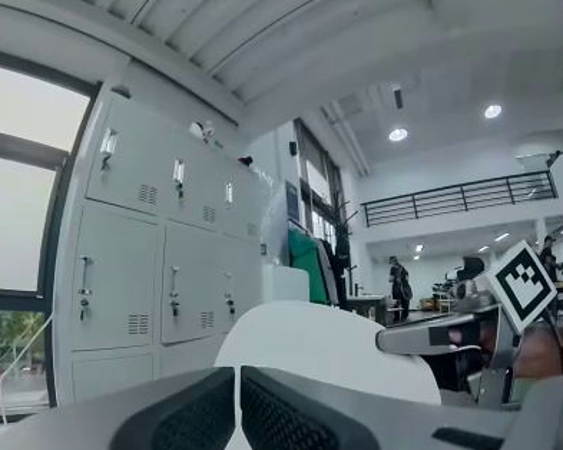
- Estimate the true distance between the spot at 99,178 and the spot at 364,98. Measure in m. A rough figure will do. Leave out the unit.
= 6.09
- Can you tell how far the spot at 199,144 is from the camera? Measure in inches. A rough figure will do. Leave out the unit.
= 39
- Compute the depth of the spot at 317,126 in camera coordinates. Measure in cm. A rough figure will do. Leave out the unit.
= 538
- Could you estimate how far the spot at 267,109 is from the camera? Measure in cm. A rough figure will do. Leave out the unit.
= 211
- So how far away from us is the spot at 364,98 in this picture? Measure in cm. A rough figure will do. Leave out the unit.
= 514
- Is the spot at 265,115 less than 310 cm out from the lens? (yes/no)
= Yes
